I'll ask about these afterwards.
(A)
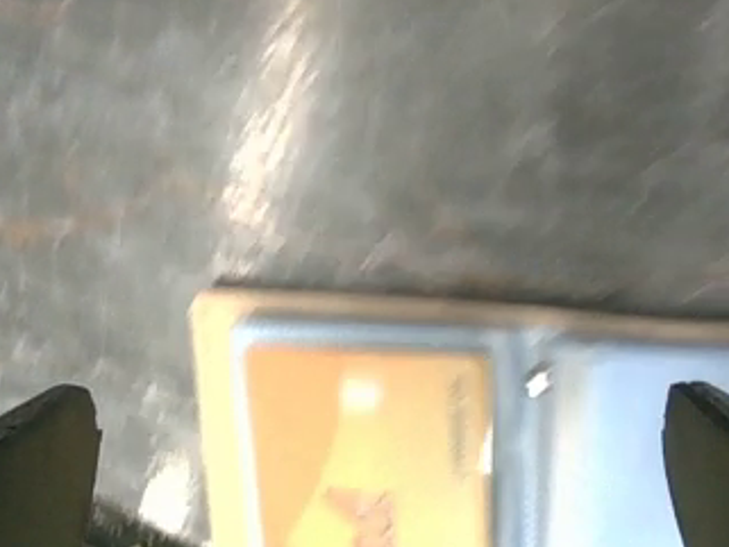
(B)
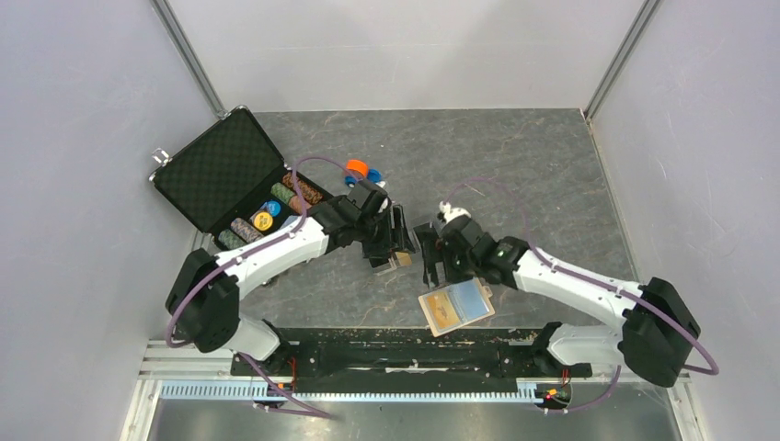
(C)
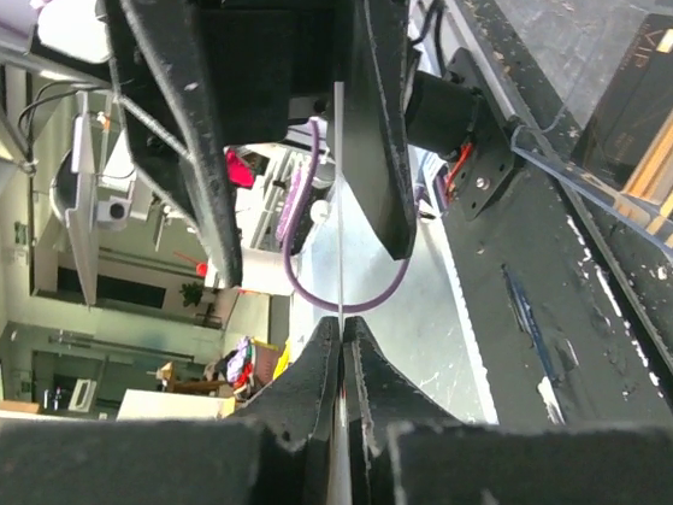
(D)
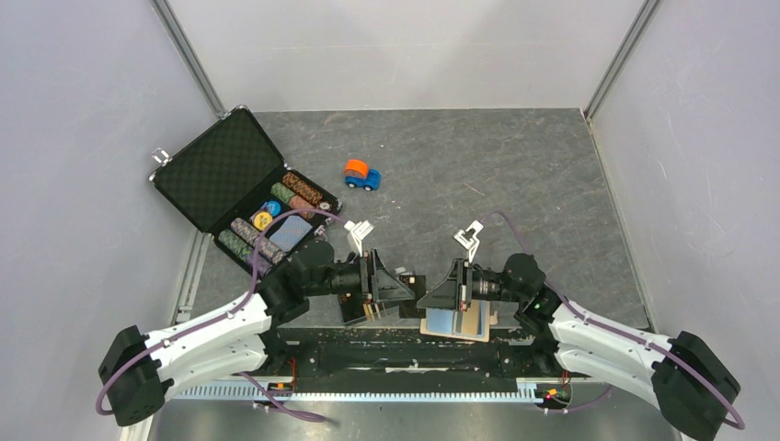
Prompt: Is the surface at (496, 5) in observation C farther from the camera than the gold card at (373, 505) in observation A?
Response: Yes.

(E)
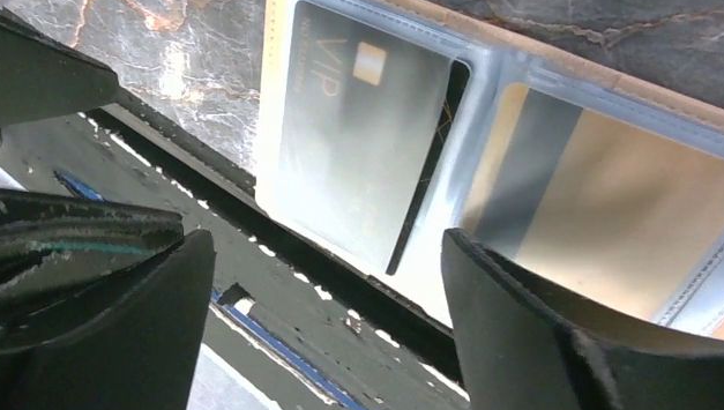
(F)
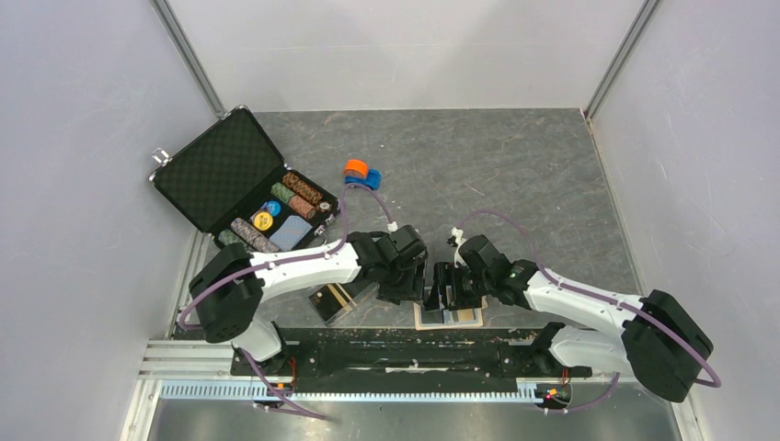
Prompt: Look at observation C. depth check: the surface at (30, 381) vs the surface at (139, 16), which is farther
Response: The surface at (30, 381).

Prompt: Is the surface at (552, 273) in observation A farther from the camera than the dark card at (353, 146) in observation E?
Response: Yes.

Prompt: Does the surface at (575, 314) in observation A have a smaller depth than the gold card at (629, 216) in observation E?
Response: No.

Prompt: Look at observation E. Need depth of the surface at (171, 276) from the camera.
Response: 4 inches.

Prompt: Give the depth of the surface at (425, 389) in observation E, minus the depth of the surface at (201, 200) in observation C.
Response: 3 inches.

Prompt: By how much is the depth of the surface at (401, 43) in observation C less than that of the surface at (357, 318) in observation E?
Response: 2 inches.

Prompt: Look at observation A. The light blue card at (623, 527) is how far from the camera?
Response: 8 inches.

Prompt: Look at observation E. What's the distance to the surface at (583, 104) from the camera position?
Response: 5 inches.

